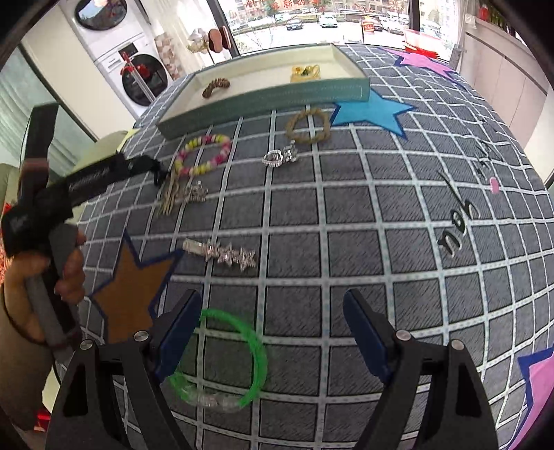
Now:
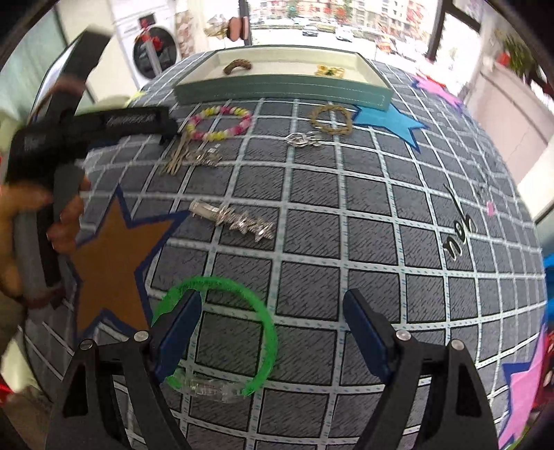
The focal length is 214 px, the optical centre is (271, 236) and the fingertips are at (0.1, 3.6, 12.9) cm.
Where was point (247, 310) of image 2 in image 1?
[239, 332]
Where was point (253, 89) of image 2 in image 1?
[230, 112]
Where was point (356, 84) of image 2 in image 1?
[329, 82]
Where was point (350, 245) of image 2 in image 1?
[331, 261]
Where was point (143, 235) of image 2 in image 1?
[151, 274]
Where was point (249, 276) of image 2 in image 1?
[238, 303]
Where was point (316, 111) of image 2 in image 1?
[292, 121]
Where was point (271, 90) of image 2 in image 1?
[247, 108]
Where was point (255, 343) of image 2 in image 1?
[249, 360]
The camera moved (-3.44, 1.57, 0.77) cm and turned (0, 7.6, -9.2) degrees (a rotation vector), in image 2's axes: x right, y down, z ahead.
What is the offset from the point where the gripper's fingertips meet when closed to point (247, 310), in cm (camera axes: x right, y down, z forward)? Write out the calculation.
Same point in image 1: (239, 332)
Lens distortion: small
Without the rotation = (239, 332) rotated by (0, -7.6, 9.2) degrees = (194, 326)
Disparity in x = 194 - 247 = -53 px
Pixels from centre = 194 - 271 = -77 px
Depth = (focal length × move right - pixels from centre × move ahead) / disparity = (214 × (-3.44) - (-77) × 0.77) / (-53) = (-736.16 - (-59.29)) / (-53) = -676.87 / (-53) = 12.8 cm
Right of the camera ≈ -1.5 cm
Down from the camera ≈ 4.7 cm
Offset = (right, down, depth) - fingertips = (-1.5, 4.7, 12.8) - (0.1, 3.6, 12.9) = (-1.6, 1.1, -0.1) cm
Is that point where the fingertips would close? yes
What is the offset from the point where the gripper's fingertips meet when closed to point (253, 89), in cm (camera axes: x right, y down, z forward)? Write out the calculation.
Same point in image 1: (230, 112)
Lens distortion: noticeable, but triangulation still works here
Without the rotation = (230, 112) rotated by (0, -7.6, 9.2) degrees = (221, 101)
Disparity in x = 221 - 253 = -32 px
Pixels from centre = 221 - 271 = -50 px
Depth = (focal length × move right - pixels from centre × move ahead) / disparity = (214 × (-3.44) - (-50) × 0.77) / (-32) = (-736.16 - (-38.5)) / (-32) = -697.66 / (-32) = 21.8 cm
Right of the camera ≈ -2.2 cm
Down from the camera ≈ -18.1 cm
Offset = (right, down, depth) - fingertips = (-2.2, -18.1, 21.8) - (0.1, 3.6, 12.9) = (-2.3, -21.7, 8.9) cm
Is that point where the fingertips would close? no
